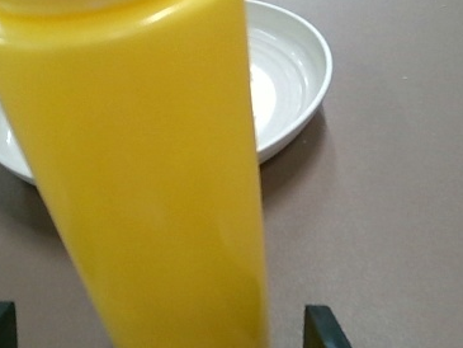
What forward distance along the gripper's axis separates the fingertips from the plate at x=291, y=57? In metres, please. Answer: 0.144
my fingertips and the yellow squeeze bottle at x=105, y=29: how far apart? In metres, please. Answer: 0.122
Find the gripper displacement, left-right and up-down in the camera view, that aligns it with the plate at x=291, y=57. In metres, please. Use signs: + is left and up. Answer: [-0.069, 0.091]
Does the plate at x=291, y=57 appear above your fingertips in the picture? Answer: yes
